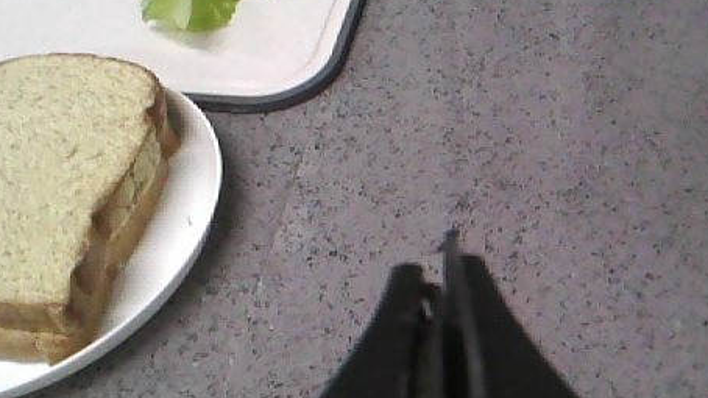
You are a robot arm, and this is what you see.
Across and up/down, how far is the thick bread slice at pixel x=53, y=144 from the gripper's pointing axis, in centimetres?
left by 16.9 centimetres and down by 6.3 centimetres

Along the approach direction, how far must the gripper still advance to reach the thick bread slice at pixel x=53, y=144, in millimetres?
approximately 216 millimetres

